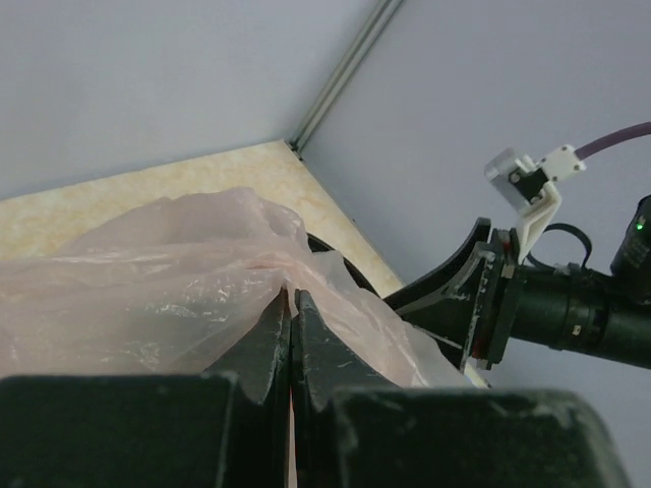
### So is the spot at (276, 74) further from the camera than 70 inches, would you say?
(1) No
(2) Yes
1

### Now determine: the spot at (602, 78) or the spot at (401, 246), which is farther from the camera?
(1) the spot at (401, 246)
(2) the spot at (602, 78)
1

### i need the depth for the spot at (614, 237)
(1) 59.1 inches
(2) 13.5 inches
(3) 6.5 inches
(4) 28.2 inches
4

### How far from the spot at (649, 222) is the spot at (301, 29)?
(1) 11.1 inches
(2) 5.2 inches
(3) 23.6 inches
(4) 2.5 inches
3

### Please tell me the depth of the spot at (649, 222) as seen from the camera.
(1) 91.2 inches
(2) 44.4 inches
(3) 21.6 inches
(4) 10.5 inches
4

### What is the distance between the camera and the spot at (301, 29)?
(1) 68.8 inches
(2) 43.8 inches
(3) 27.9 inches
(4) 17.8 inches
3

